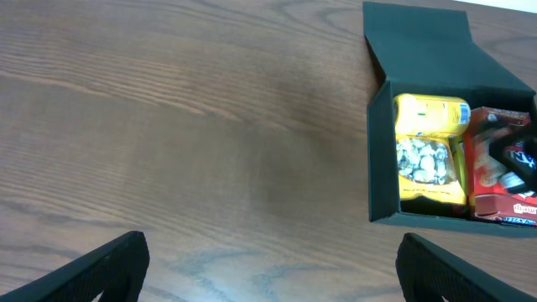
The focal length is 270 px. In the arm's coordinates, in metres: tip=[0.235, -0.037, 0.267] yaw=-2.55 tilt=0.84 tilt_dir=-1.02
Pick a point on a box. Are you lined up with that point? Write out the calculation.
Box: at (430, 59)
Where the gripper would land if lowered straight down: (259, 257)
Offset right in the picture ≈ 0.259 m
Offset up in the picture ≈ 0.287 m
Picture right, in the arm's axes = (cos(yaw), sin(yaw)) = (cos(-2.55), sin(-2.55)) = (-0.830, -0.558)
Picture up, in the arm's axes = (-sin(yaw), cos(yaw)) = (0.558, -0.830)
Move = offset right × picture right + offset up × picture up = 0.259 × (-0.830, -0.558) + 0.287 × (0.558, -0.830) = (-0.055, -0.383) m
Target = tip + move = (0.235, -0.037) + (-0.055, -0.383) = (0.180, -0.420) m
Length of the move = √((-0.055)² + (-0.383)²) = 0.387 m
Lined up (within 0.02 m)? 0.387 ≥ 0.02, so no
